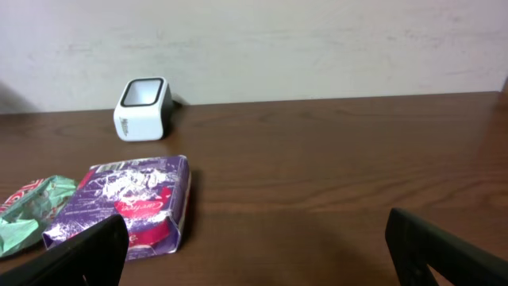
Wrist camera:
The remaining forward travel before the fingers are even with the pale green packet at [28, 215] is 15 centimeters.
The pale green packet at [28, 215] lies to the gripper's left.
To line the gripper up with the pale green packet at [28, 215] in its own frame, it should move 25 centimeters left and 12 centimeters down.
